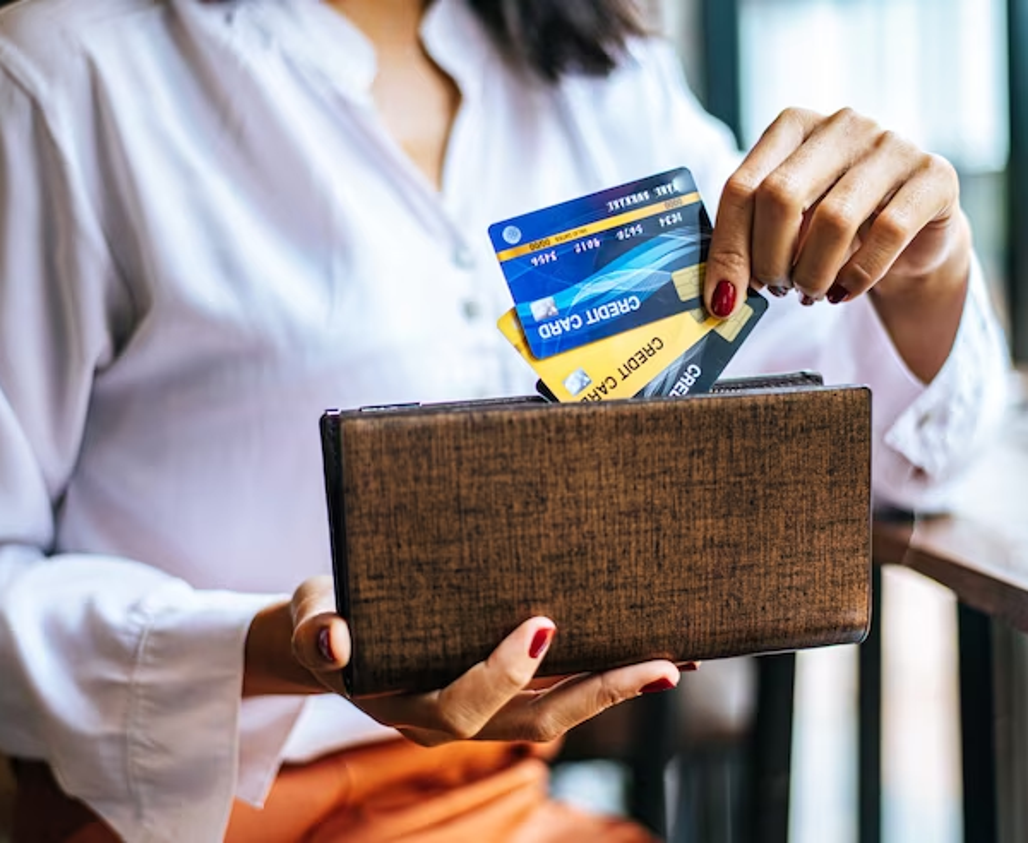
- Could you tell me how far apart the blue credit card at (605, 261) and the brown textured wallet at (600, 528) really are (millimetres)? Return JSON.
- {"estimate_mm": 100}
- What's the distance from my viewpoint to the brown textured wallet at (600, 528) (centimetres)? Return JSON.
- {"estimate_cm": 64.6}
